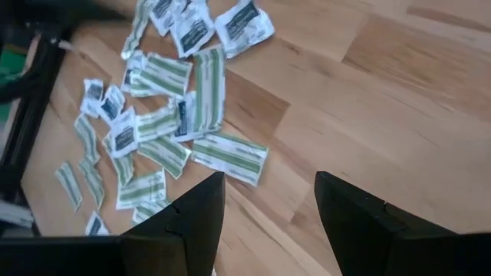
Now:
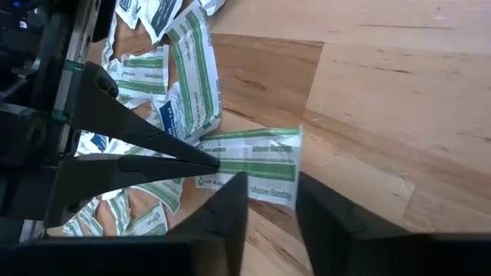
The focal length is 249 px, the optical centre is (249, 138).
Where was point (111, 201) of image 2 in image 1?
[115, 159]
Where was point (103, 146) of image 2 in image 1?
[113, 114]
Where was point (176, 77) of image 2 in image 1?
[194, 88]
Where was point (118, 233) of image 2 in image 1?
[119, 185]
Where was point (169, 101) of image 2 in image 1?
[184, 101]
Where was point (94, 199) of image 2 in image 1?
[97, 154]
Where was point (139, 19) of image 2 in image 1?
[169, 31]
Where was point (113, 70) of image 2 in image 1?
[137, 59]
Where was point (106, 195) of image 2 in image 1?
[112, 154]
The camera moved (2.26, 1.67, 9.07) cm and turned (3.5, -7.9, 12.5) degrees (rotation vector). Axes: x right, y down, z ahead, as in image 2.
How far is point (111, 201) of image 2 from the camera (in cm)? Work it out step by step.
Match in image 1: (115, 159)
Lens distortion: small
With the camera's turn undone = (115, 159) rotated by (-3.5, 7.9, -12.5) degrees = (164, 196)
Shift in x = 164 - 111 = 53 px
Pixels from centre = 164 - 249 = -85 px
Depth = (focal length · move right - pixels from centre · move ahead) / shift = (249 · 2.26 - (-85) · 9.07) / 53 = (562.74 - (-770.95)) / 53 = 1333.69 / 53 = 25.2 cm
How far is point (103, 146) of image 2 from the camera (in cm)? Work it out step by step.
Match in image 1: (113, 114)
Lens distortion: small
With the camera's turn undone = (113, 114) rotated by (-3.5, 7.9, -12.5) degrees = (154, 155)
Shift in x = 154 - 103 = 51 px
Pixels from centre = 154 - 249 = -95 px
Depth = (focal length · move right - pixels from centre · move ahead) / shift = (249 · 2.26 - (-95) · 9.07) / 51 = (562.74 - (-861.65)) / 51 = 1424.39 / 51 = 27.9 cm
